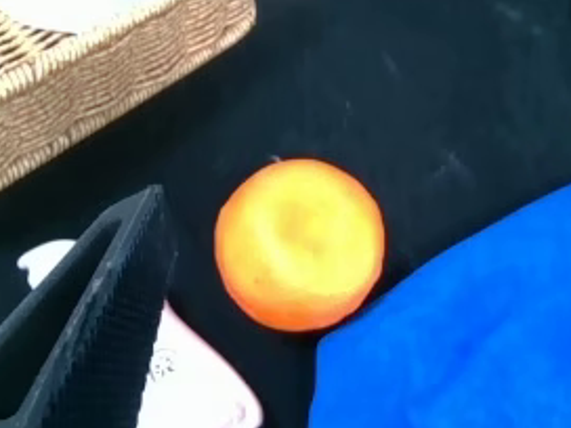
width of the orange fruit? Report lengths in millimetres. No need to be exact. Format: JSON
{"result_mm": 71}

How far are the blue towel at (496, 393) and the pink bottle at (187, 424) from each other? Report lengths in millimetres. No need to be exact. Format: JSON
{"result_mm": 127}

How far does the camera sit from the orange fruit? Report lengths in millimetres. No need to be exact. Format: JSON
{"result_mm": 277}

